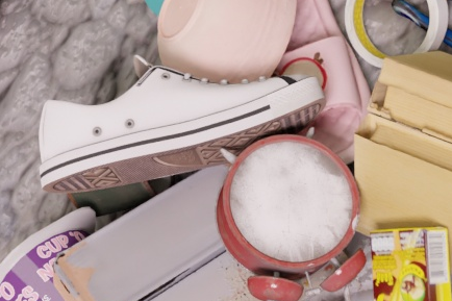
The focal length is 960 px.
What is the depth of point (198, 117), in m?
0.762
